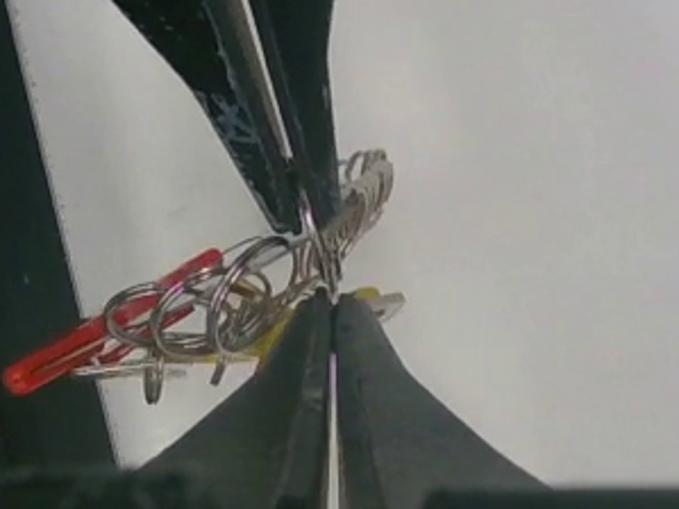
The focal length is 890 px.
Need to know the nearer one: point <423, 10> or point <82, 57>. Answer: point <82, 57>
Figure out whether point <101, 357> or point <398, 389> is nearer the camera. Answer: point <398, 389>
From the camera, how far is point <87, 139>? Answer in cm. Answer: 34.7
Quick check: how far is point <87, 139> from point <527, 364>? Answer in cm. Answer: 21.0
camera to point <503, 126> distance pls
Answer in cm. Answer: 41.3
Say the depth of point <527, 364>. Answer in cm. Answer: 39.2
